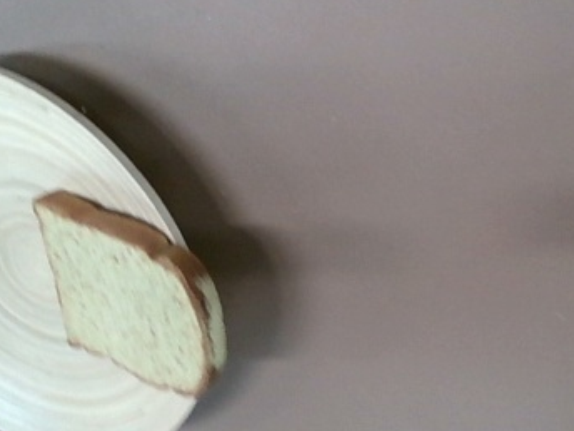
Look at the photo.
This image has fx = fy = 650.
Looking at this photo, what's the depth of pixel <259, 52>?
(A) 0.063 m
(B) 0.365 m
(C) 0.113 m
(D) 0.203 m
B
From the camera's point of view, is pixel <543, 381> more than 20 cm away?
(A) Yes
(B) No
A
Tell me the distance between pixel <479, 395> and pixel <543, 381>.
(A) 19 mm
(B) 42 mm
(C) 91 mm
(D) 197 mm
B
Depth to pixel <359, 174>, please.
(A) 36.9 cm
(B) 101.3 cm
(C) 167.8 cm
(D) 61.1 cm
A
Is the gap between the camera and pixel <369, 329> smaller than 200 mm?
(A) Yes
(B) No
B
